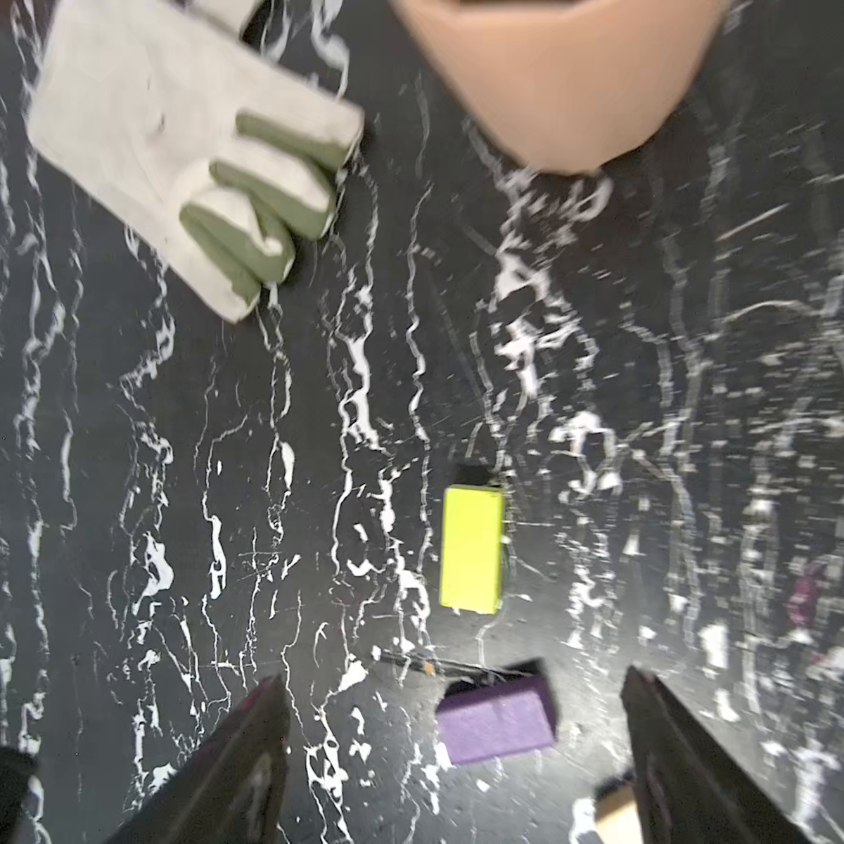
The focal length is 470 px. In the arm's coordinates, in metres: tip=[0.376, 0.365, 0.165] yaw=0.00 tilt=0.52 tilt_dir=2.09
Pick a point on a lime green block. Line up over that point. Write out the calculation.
Lime green block: at (470, 546)
Where the gripper would land: (549, 525)
Offset right in the image: about -0.039 m
Offset up in the image: about -0.010 m
Image right, in the arm's axes = (cos(yaw), sin(yaw)) = (cos(0.00), sin(0.00)) = (1.000, 0.000)
Image up, in the arm's axes = (-sin(yaw), cos(yaw)) = (0.000, 1.000)
Move = offset right * image right + offset up * image up = -0.039 * (1.000, 0.000) + (-0.010) * (0.000, 1.000) = (-0.039, -0.010) m
New position = tip + move = (0.376, 0.365) + (-0.039, -0.010) = (0.337, 0.355) m
Length of the move = sqrt((-0.039)^2 + (-0.010)^2) = 0.040 m
Lined up already (within 0.02 m)? 0.040 >= 0.02, so no
